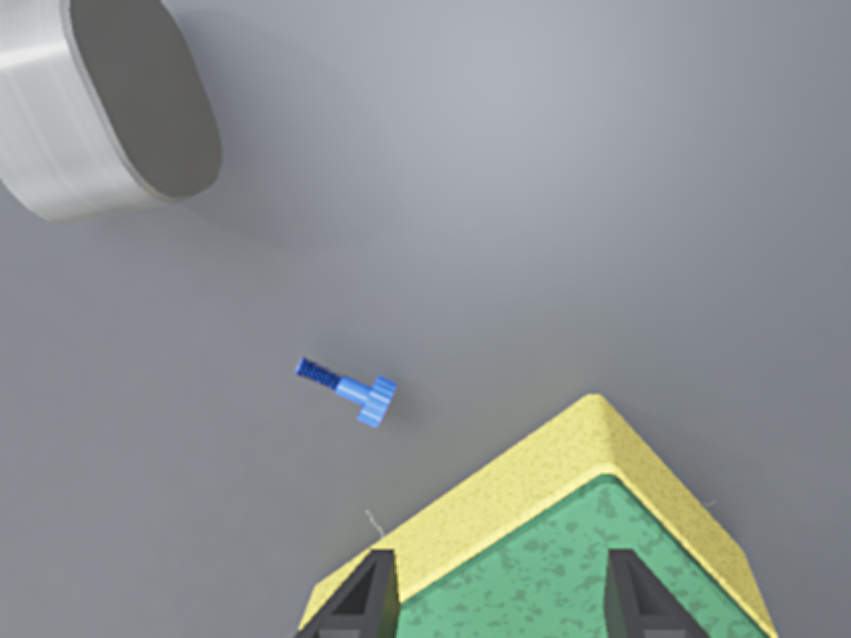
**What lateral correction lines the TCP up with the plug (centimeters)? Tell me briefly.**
Probably 6.4 cm left.

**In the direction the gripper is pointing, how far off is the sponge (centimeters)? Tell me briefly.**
2.0 cm ahead.

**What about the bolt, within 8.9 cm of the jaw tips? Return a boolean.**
True

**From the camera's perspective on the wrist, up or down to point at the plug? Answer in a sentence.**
Camera frame says up.

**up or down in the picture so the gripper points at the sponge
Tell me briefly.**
Down.

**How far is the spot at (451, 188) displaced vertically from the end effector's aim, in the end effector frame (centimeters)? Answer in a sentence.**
That's 5.3 cm up, gripper frame.

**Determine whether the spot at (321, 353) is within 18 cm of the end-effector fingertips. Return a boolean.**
True

